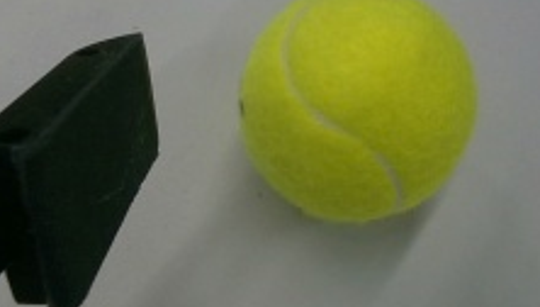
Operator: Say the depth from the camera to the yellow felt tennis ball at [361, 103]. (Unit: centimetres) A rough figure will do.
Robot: 12 cm.
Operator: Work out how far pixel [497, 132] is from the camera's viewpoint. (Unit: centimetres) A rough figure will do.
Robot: 19 cm.
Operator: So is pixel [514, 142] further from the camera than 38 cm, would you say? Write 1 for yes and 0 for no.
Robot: 0
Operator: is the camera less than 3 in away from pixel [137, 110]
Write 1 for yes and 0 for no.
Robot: 0
